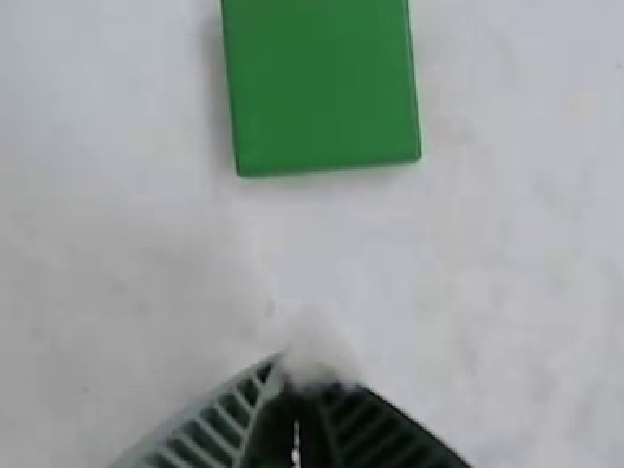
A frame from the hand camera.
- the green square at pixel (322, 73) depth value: 137 mm
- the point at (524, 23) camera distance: 145 mm
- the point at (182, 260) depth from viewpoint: 149 mm
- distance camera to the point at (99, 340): 149 mm
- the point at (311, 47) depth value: 137 mm
